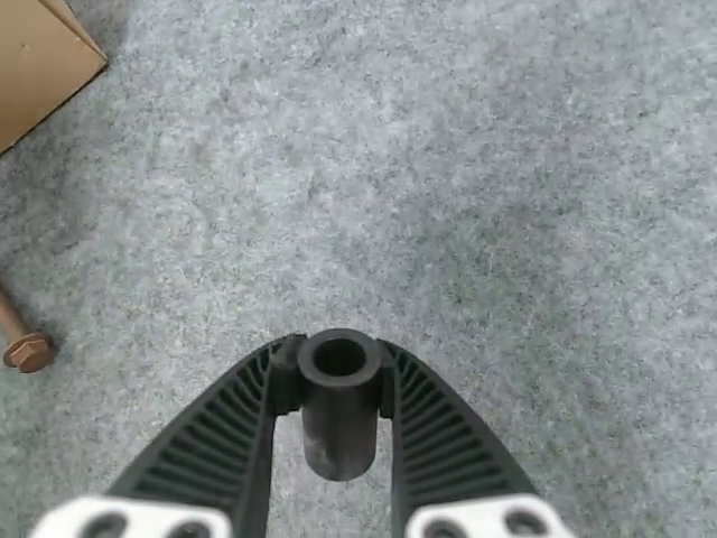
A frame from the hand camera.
[INFO] the surface at column 212, row 287 range from camera: 23.4 cm
[INFO] greater camera distance (the surface at column 359, row 390, the surface at column 696, row 427): the surface at column 696, row 427
[INFO] distance the surface at column 419, row 63 to the surface at column 53, row 91: 19.0 cm
[INFO] the surface at column 419, row 63 camera range: 24.4 cm
[INFO] nearest pick (the surface at column 53, row 91, the surface at column 438, row 206): the surface at column 438, row 206
[INFO] camera-to-surface at column 448, row 182 distance: 22.9 cm
[INFO] distance from the surface at column 438, row 206 to the surface at column 212, row 287: 11.1 cm
